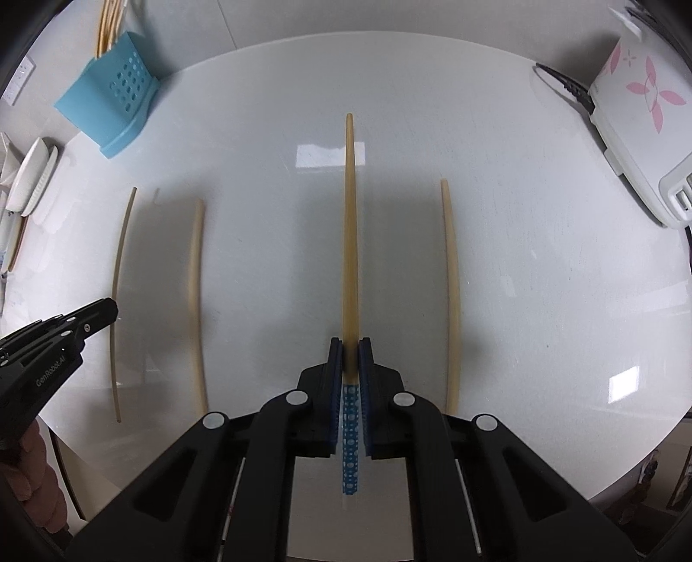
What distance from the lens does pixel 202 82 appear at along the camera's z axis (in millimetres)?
225

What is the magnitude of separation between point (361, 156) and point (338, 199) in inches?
1.58

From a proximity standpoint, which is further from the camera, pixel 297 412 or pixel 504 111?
pixel 504 111

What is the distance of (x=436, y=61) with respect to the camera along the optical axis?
0.207 metres

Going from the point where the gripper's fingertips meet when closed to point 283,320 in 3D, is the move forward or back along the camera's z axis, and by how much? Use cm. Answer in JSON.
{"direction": "forward", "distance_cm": 2.4}

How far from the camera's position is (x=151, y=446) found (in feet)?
0.443

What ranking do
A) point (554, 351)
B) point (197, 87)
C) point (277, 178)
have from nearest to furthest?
1. point (554, 351)
2. point (277, 178)
3. point (197, 87)

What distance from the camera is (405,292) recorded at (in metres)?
0.153

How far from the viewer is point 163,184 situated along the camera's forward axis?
0.187m

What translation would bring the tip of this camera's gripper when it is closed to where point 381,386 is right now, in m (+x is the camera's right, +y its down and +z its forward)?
(0.008, -0.003, -0.047)

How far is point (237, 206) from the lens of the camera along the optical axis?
0.173 metres

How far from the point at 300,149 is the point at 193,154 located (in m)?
0.108

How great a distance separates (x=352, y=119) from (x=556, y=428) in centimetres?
28.0

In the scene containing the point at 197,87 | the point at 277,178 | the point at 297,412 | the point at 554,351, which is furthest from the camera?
the point at 197,87

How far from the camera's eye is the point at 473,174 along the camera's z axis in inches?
6.67

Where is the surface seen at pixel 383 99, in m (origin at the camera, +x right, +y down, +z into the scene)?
(0.027, -0.158, 0.191)

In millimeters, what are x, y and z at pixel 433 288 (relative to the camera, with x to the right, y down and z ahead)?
(47, 3, 152)

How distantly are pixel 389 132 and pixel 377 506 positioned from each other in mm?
261

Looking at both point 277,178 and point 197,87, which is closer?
point 277,178

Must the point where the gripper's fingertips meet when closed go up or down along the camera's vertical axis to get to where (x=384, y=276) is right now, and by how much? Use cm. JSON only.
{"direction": "up", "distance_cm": 4.0}

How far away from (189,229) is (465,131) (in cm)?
23.1

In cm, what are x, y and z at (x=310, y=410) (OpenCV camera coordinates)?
(-1.2, 3.8, 7.2)

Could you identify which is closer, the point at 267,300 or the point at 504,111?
the point at 267,300

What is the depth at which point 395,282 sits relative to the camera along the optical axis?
0.155 metres

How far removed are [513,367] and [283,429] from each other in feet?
0.464

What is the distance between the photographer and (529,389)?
0.134m

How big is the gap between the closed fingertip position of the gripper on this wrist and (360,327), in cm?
2.4
